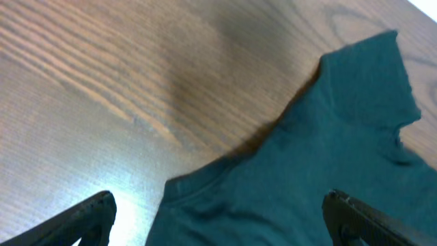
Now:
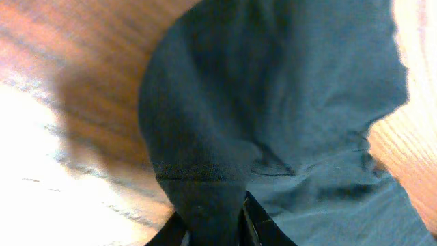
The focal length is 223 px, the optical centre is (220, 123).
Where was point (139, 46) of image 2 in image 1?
[267, 96]
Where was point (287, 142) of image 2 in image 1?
[327, 130]
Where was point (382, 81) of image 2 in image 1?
[376, 102]
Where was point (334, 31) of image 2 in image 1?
[339, 82]
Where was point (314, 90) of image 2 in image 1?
[335, 107]
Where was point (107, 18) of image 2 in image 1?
[259, 89]
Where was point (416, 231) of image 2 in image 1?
out of view
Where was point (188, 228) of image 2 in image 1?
on the gripper
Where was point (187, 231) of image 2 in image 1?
on the gripper
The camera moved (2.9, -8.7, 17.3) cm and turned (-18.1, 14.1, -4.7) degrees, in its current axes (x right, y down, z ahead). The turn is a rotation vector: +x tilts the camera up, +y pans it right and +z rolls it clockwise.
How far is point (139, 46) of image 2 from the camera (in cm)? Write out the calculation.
Same point in image 1: (267, 96)
Lens distortion: small
Without the rotation = (267, 96) rotated by (18.1, -14.1, 4.7) degrees = (218, 22)
Parallax in x = 218 - 139 = 79 px
Pixels from centre = 218 - 220 = -2 px
Depth = (focal length × move right - pixels from centre × move ahead) / parallax = (223 × 2.9 - (-2) × 17.3) / 79 = (646.7 - (-34.6)) / 79 = 681.3 / 79 = 8.6 cm
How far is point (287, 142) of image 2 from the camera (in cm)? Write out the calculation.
Same point in image 1: (327, 130)
Lens distortion: small
Without the rotation = (327, 130) rotated by (18.1, -14.1, 4.7) degrees = (270, 66)
Parallax in y = 66 - 142 = -76 px
Pixels from centre = 66 - 123 = -57 px
Depth = (focal length × move down - pixels from centre × move ahead) / parallax = (223 × (-8.7) - (-57) × 17.3) / (-76) = (-1940.1 - (-986.1)) / (-76) = -954 / (-76) = 12.6 cm
